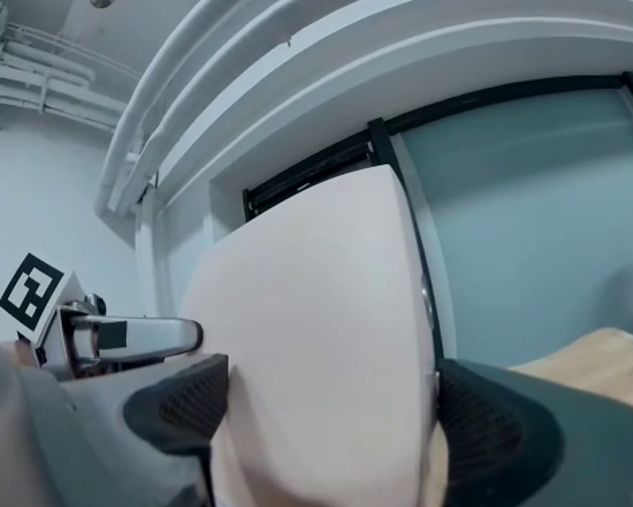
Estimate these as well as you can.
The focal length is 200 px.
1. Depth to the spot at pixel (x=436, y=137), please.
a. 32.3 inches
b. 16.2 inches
a
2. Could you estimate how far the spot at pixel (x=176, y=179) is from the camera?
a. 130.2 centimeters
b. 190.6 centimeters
a
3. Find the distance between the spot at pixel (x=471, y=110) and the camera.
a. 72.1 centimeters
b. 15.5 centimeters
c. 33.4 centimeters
a
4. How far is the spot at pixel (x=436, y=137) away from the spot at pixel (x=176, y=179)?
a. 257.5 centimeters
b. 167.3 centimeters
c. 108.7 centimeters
b
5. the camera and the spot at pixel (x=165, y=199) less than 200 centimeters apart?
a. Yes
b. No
a
